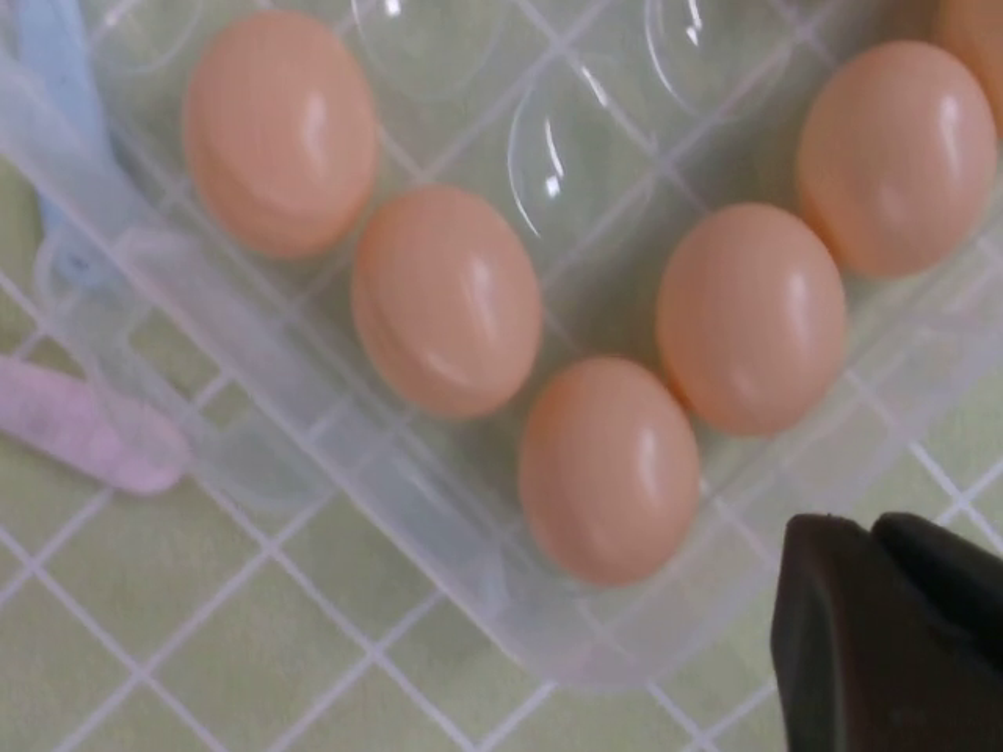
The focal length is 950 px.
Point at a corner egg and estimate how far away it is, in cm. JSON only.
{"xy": [608, 469], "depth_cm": 22.2}
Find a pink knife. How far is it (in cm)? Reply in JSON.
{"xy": [93, 431], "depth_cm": 27.1}
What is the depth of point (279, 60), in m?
0.219
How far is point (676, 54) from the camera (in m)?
0.259
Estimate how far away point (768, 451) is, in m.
0.270
